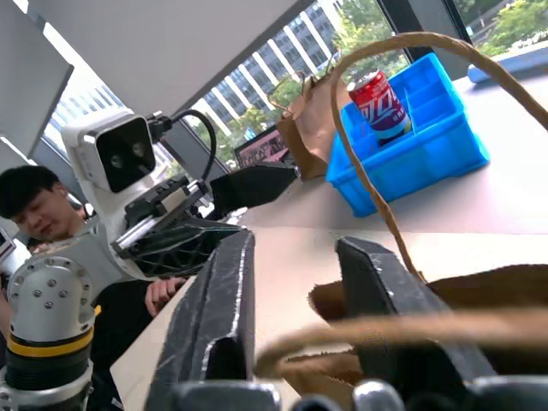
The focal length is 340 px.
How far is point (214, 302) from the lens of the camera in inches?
2.58

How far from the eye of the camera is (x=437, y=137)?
0.41 metres

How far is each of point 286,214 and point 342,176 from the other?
0.747 feet

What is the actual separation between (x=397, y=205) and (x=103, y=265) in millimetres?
368

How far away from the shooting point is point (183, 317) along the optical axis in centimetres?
6.3

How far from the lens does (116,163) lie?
211mm

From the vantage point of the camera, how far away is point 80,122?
0.21m

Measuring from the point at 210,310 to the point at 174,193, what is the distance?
0.16 meters

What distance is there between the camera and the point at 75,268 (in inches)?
9.85

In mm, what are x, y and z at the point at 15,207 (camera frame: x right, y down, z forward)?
(-670, 7, 878)

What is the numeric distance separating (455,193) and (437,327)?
0.39 meters

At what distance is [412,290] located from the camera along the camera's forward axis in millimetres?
72

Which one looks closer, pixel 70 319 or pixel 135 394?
pixel 70 319

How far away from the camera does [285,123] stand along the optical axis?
0.70 meters

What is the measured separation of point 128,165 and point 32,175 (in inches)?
34.81

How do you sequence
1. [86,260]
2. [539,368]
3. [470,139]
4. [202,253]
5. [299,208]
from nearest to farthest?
[539,368]
[202,253]
[86,260]
[470,139]
[299,208]

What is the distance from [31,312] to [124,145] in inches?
5.80

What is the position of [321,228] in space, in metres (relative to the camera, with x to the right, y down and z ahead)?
(0.084, 0.037, 0.543)

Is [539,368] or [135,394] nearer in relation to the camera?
[539,368]

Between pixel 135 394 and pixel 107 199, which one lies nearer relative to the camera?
pixel 107 199

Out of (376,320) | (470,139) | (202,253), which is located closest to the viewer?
(376,320)

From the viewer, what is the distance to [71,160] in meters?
0.21

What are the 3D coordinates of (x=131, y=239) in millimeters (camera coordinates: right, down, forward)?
(-79, 20, 191)
